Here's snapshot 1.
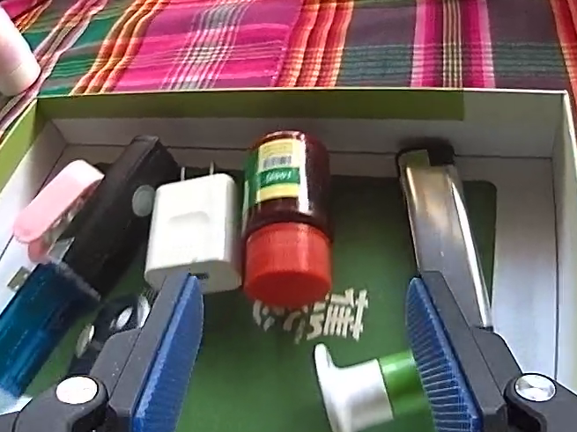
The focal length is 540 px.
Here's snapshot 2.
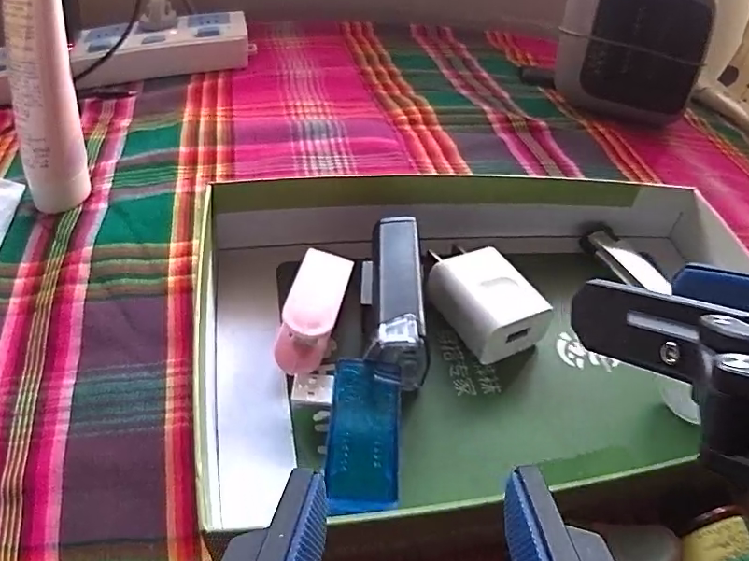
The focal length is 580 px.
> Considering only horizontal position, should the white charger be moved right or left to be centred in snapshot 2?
Left.
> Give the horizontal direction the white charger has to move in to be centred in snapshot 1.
Right.
